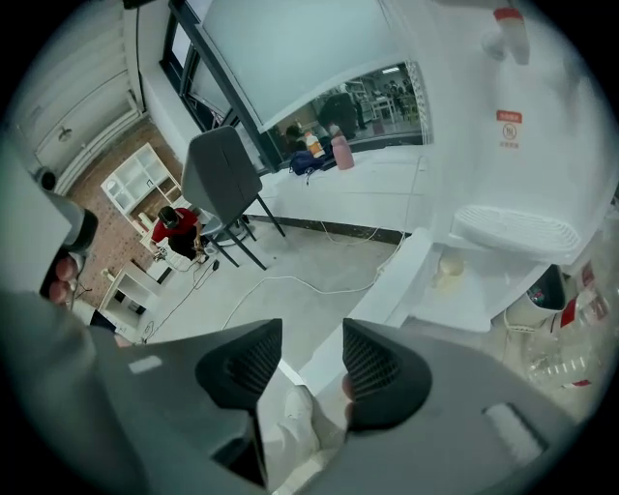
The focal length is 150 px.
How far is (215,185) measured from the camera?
54.9cm

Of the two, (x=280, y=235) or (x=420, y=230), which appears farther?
(x=280, y=235)

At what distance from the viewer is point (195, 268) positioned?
1.480m

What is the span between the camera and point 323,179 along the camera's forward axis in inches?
25.31

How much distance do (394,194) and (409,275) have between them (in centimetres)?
42.7

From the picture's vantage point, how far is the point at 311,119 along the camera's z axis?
80.6 cm

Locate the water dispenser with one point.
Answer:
[518, 170]

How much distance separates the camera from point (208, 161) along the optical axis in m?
0.487

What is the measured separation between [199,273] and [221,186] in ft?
4.036

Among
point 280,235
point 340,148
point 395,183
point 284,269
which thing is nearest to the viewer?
point 395,183

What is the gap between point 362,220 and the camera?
68.7 cm

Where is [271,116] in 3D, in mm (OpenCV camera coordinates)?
(-284, -974, 854)

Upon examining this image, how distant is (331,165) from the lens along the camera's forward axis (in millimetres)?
676

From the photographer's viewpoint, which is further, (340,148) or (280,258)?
(280,258)

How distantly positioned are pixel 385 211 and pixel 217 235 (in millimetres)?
1655

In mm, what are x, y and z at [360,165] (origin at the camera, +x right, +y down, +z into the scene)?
(216, -346, 555)

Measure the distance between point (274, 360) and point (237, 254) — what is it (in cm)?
133.7

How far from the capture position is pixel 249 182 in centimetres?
74.7
